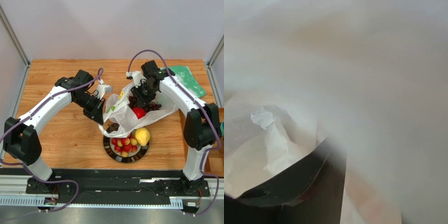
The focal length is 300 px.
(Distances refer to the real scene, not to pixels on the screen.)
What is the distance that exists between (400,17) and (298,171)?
0.548 feet

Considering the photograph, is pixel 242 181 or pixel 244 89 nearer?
pixel 242 181

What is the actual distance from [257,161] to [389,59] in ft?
0.400

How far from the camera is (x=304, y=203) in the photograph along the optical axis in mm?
63

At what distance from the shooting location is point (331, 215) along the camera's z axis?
92 millimetres

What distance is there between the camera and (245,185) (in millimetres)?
208

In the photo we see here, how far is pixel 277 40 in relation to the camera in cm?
24.1

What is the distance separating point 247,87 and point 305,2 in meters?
0.082

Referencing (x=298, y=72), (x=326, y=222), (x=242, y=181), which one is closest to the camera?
(x=326, y=222)

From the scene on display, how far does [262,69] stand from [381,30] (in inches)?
3.93

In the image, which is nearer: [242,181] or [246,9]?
[242,181]

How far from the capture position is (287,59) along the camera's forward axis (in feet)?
0.790

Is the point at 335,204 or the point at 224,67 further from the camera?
the point at 224,67

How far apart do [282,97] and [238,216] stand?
0.673 feet

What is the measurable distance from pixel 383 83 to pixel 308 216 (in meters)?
0.180

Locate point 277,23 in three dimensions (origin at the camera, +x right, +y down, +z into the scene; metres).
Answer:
(-0.046, -0.070, 0.240)

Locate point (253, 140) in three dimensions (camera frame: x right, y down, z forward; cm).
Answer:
(-5.7, 1.9, 21.7)

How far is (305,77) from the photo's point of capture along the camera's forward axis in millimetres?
239

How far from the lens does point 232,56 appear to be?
248mm

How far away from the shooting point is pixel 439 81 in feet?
0.733

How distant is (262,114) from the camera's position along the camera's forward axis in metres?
0.228

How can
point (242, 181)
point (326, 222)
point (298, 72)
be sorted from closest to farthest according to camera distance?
point (326, 222) < point (242, 181) < point (298, 72)

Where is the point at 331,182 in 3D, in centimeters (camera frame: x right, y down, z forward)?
(-0.1, 2.1, 9.3)
